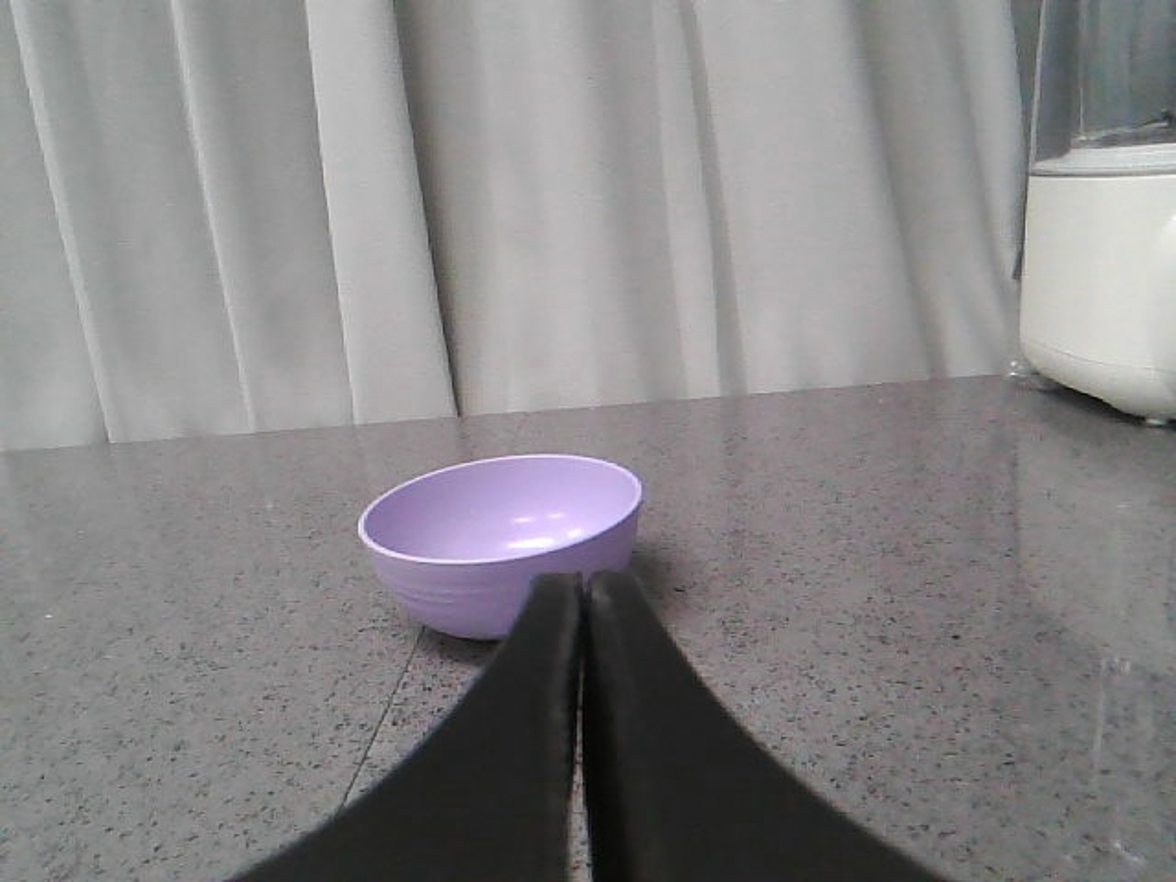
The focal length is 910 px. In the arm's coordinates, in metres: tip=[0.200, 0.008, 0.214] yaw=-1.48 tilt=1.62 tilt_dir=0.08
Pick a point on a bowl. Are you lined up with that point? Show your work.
Bowl: pixel (460, 541)
Spot straight below the gripper: below the image
Offset right in the image ≈ -0.072 m
Offset up in the image ≈ 0.327 m
Image right, in the arm's axes = (cos(yaw), sin(yaw)) = (cos(-1.48), sin(-1.48)) = (0.091, -0.996)
Image up, in the arm's axes = (-sin(yaw), cos(yaw)) = (0.996, 0.091)
Move = offset right × image right + offset up × image up = -0.072 × (0.091, -0.996) + 0.327 × (0.996, 0.091) = (0.319, 0.101) m
New position = tip + move = (0.200, 0.008) + (0.319, 0.101) = (0.519, 0.109) m
Distance to move = √(0.319² + 0.101²) = 0.335 m
Lined up (within 0.02 m)? 0.335 ≥ 0.02, so no
